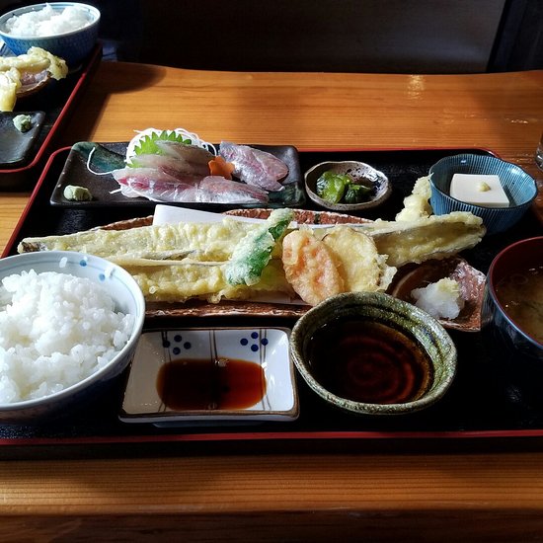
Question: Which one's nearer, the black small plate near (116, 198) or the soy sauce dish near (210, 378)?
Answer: The soy sauce dish

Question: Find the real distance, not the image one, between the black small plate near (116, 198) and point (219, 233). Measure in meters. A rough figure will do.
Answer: Roughly 0.11 m

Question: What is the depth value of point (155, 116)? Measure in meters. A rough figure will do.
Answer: Roughly 0.78 m

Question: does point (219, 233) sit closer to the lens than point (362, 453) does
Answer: No

